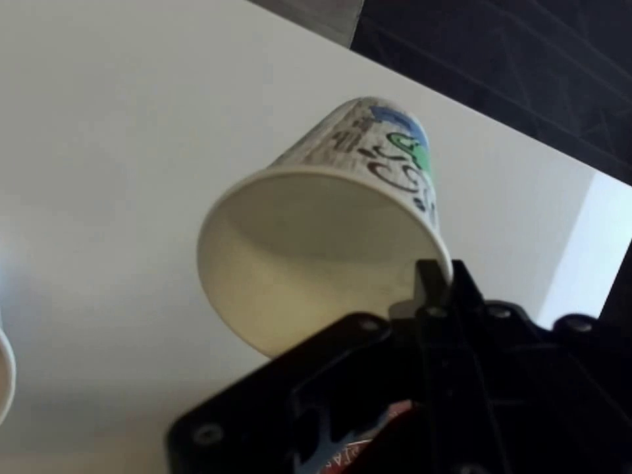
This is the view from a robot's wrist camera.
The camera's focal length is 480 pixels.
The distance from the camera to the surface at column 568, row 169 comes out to 0.509 metres.
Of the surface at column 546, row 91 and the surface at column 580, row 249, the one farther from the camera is the surface at column 546, row 91.
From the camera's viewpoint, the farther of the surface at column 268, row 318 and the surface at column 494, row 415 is the surface at column 268, row 318.
